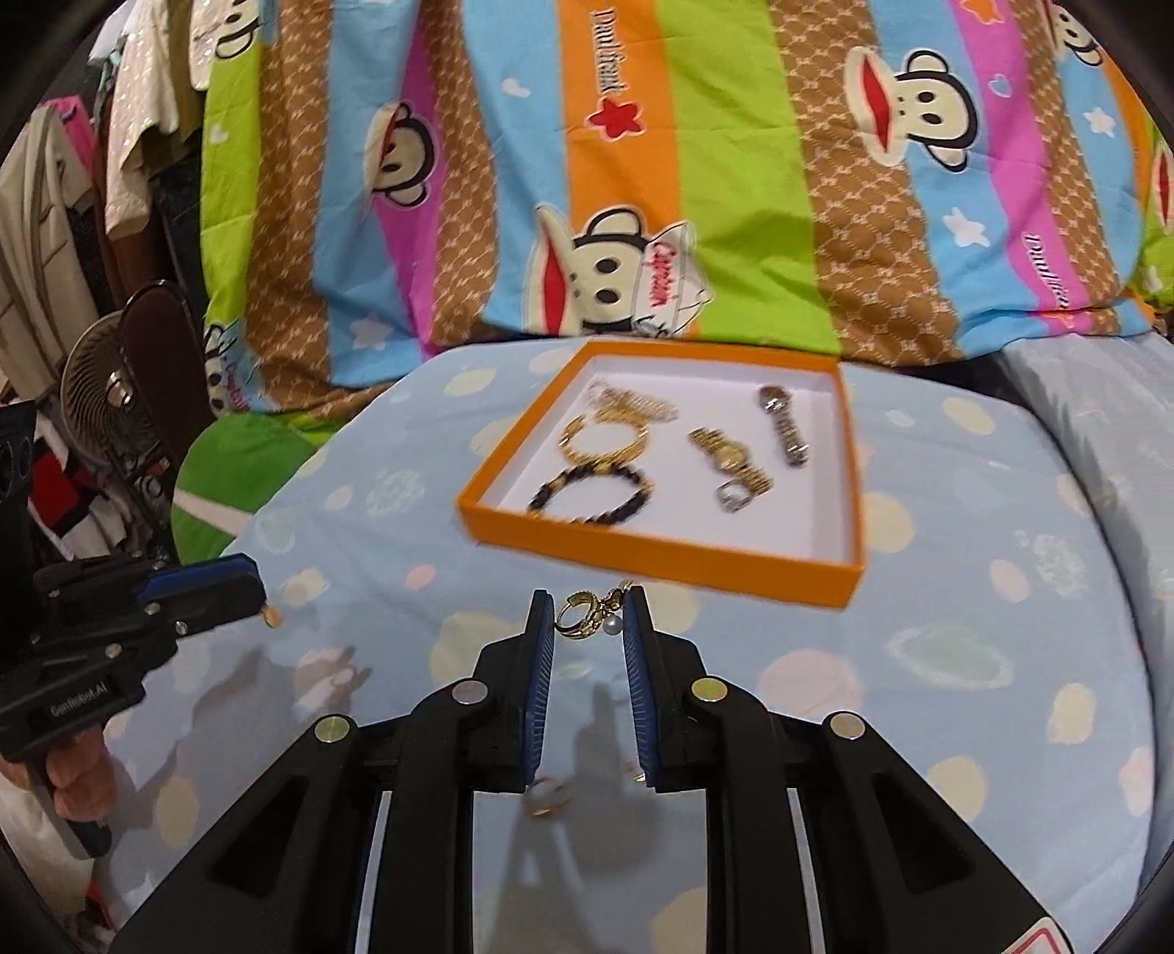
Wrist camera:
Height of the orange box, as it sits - 2.9 cm
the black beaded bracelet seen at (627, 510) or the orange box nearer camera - the orange box
